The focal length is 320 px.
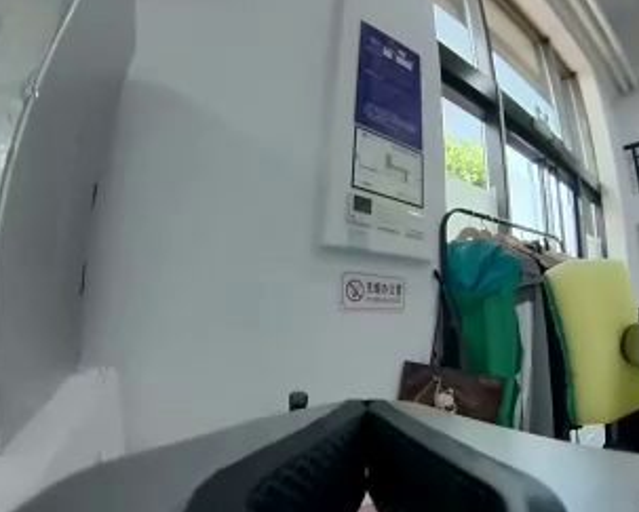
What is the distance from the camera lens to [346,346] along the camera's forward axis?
2.978 feet

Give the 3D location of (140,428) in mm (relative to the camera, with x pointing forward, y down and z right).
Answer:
(611, 371, -394)

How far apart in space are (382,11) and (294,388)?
1.422 meters

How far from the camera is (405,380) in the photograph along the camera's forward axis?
97.2 centimetres

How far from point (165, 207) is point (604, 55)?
6.416m

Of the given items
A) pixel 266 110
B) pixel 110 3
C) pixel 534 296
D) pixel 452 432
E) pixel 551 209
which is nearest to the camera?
pixel 452 432

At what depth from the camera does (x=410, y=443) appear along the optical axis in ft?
0.273

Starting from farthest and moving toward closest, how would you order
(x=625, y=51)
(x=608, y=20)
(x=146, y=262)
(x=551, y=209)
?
(x=625, y=51) > (x=608, y=20) > (x=551, y=209) > (x=146, y=262)

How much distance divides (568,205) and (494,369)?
9.111 feet

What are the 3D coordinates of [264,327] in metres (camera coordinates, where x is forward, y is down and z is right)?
(0.791, 0.179, -0.139)

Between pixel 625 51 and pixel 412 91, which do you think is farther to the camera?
pixel 625 51

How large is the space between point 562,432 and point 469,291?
2.035 ft

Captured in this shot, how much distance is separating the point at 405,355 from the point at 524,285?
491 millimetres

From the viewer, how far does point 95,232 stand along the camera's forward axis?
61.9 centimetres

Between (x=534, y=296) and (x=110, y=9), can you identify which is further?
(x=534, y=296)

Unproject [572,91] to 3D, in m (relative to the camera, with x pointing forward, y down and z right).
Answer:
(3.717, -2.610, 3.902)

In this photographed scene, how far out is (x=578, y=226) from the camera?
2.788 metres

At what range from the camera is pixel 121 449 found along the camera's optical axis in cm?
54.5

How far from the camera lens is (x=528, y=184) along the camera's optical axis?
7.449 feet

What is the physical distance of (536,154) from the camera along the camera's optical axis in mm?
2394

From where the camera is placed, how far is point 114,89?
54.5 cm

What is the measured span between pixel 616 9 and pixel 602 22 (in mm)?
452

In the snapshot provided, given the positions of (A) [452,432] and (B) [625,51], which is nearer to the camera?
(A) [452,432]
